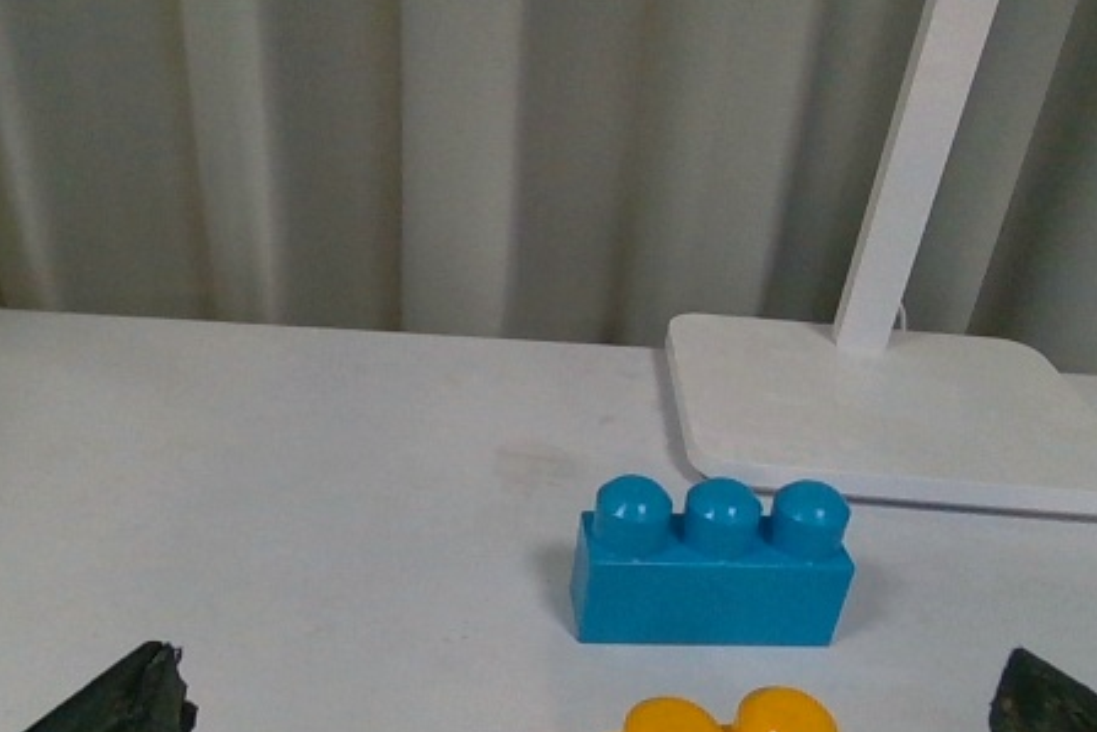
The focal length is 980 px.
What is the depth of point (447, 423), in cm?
50.3
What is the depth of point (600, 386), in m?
0.546
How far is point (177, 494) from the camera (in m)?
0.439
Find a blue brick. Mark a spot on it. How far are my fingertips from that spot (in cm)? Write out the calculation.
Where the fingertips would meet: at (587, 676), depth ≈ 10.2 cm
Blue brick: at (715, 571), depth ≈ 34.8 cm
Forward = object depth − fingertip depth = 34.8 − 10.2 = 24.6 cm
Right of the fingertips ≈ 7.1 cm
Down from the fingertips ≈ 0.7 cm
Total distance = √(forward² + right² + down²) = √(24.6² + 7.1² + 0.7²) = 25.6 cm
